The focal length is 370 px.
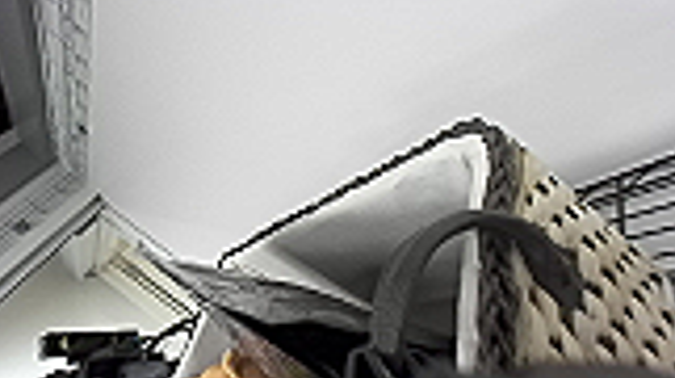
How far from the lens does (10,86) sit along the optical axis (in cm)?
100.5

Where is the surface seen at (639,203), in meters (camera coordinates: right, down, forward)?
(0.400, 0.019, 0.495)

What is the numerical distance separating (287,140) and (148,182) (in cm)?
63.0

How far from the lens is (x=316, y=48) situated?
21.00 inches

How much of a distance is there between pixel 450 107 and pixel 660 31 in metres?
0.218

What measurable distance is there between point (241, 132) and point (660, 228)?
69.8 cm

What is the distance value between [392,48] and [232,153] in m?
0.459

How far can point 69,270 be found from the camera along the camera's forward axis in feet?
7.302

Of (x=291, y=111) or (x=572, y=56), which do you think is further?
(x=291, y=111)

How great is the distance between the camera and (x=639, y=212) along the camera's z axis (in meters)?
0.502

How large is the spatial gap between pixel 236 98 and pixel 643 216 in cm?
66.0

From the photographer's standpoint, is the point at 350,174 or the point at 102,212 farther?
the point at 102,212

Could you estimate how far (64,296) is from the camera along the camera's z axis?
2.189m

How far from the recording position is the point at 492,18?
0.407m

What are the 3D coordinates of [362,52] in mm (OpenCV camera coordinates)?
(35, -189, 507)

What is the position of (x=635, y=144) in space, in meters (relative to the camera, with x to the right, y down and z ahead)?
(0.351, -0.052, 0.440)

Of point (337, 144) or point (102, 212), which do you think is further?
point (102, 212)

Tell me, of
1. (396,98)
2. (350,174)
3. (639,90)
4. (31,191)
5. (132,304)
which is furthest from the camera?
(132,304)

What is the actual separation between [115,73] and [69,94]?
24.1cm

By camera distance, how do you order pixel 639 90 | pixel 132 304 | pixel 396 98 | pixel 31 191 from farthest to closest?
pixel 132 304, pixel 31 191, pixel 396 98, pixel 639 90

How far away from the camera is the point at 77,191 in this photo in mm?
1313

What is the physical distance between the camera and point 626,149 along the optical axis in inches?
17.61

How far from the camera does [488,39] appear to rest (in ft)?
1.392
